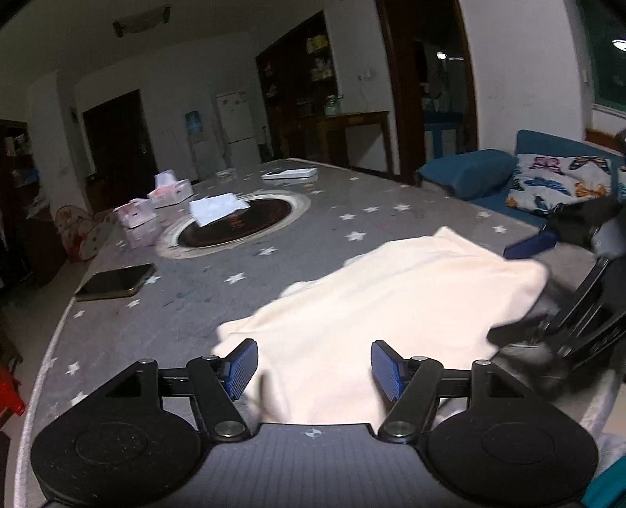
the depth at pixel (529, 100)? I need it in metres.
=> Depth: 1.159m.
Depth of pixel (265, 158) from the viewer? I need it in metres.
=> That's 4.569m.
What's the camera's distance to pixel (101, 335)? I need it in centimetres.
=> It's roughly 28.6cm from the lens.
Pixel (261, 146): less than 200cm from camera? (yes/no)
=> No
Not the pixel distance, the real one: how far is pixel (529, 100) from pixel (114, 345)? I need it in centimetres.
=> Approximately 210.9cm.
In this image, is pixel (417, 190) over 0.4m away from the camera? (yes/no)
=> Yes
